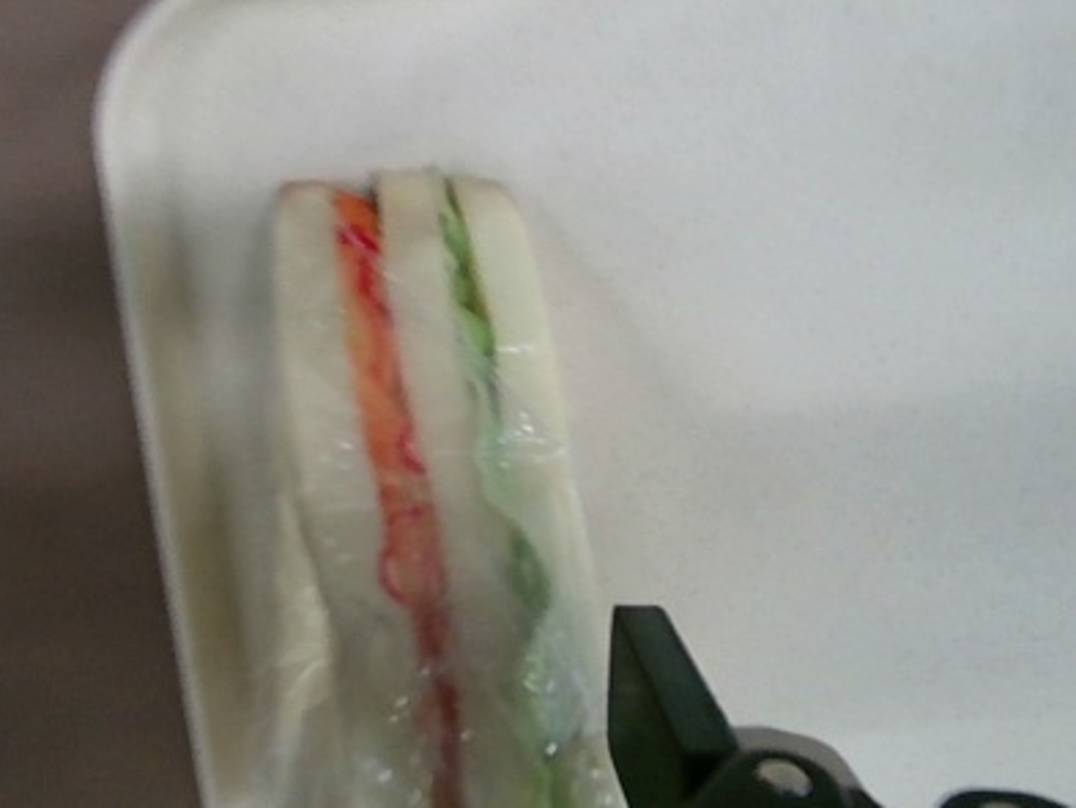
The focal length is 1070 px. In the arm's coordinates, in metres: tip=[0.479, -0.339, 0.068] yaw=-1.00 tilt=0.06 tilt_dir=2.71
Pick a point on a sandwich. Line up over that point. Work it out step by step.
Sandwich: at (420, 513)
Where the gripper would land: (314, 587)
Gap right in the picture ≈ 0.017 m
Gap up in the picture ≈ 0.012 m
Picture right, in the arm's axes = (cos(yaw), sin(yaw)) = (cos(-1.00), sin(-1.00)) = (0.540, -0.841)
Picture up, in the arm's axes = (-sin(yaw), cos(yaw)) = (0.841, 0.540)
Move = gap right × picture right + gap up × picture up = 0.017 × (0.540, -0.841) + 0.012 × (0.841, 0.540) = (0.019, -0.008) m
Target = tip + move = (0.479, -0.339) + (0.019, -0.008) = (0.498, -0.347) m
Distance to move = √(0.019² + (-0.008)²) = 0.021 m
Lined up already (within 0.02 m)? 0.021 ≥ 0.02, so no
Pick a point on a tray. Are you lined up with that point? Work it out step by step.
Tray: at (926, 297)
Where the gripper would land: (314, 587)
Gap right in the picture ≈ 0.120 m
Gap up in the picture ≈ 0.037 m
Picture right, in the arm's axes = (cos(yaw), sin(yaw)) = (cos(-1.00), sin(-1.00)) = (0.540, -0.841)
Picture up, in the arm's axes = (-sin(yaw), cos(yaw)) = (0.841, 0.540)
Move = gap right × picture right + gap up × picture up = 0.120 × (0.540, -0.841) + 0.037 × (0.841, 0.540) = (0.096, -0.081) m
Target = tip + move = (0.479, -0.339) + (0.096, -0.081) = (0.575, -0.420) m
Distance to move = √(0.096² + (-0.081)²) = 0.126 m
Lined up (within 0.02 m)? 0.126 ≥ 0.02, so no
